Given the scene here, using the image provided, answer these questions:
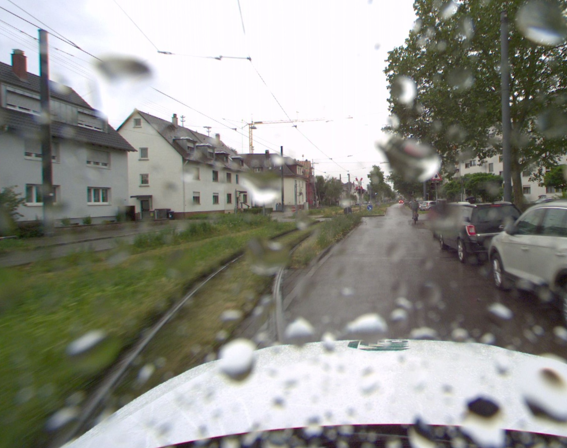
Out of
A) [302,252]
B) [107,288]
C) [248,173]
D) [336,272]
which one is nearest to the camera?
[107,288]

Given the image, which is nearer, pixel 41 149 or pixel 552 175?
pixel 41 149

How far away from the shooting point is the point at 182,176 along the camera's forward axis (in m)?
42.2

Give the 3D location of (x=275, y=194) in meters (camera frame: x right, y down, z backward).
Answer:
(-0.82, -5.68, -73.73)

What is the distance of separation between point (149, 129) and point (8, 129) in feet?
60.3

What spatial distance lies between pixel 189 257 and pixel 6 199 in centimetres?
1729

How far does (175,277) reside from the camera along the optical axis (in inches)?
323

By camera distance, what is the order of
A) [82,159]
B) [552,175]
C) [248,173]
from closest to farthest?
[82,159], [552,175], [248,173]

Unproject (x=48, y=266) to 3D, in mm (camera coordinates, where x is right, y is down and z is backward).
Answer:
(-5903, 1038, -11594)

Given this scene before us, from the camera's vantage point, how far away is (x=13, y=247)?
1761cm

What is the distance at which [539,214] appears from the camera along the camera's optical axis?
4.31 meters

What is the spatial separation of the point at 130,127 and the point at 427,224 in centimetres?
3410

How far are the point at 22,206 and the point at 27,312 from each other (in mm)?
23711

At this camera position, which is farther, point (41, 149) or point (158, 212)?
point (158, 212)

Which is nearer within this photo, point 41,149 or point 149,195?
point 41,149

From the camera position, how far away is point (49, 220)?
23.2 m

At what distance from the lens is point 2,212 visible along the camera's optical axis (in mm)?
23699

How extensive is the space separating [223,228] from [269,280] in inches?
582

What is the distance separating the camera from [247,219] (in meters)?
25.5

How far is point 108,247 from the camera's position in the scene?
561 inches

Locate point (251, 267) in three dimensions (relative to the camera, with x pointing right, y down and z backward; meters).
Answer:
(-0.61, 0.96, -8.96)

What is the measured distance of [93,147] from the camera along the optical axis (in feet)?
101

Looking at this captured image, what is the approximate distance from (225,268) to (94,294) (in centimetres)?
300
